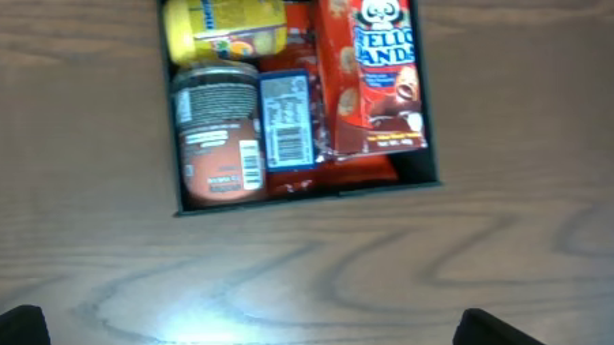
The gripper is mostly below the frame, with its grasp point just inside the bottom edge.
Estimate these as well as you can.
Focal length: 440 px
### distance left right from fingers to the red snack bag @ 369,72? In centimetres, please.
Right by 8.9 cm.

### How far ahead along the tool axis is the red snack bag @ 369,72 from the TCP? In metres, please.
About 0.248 m.

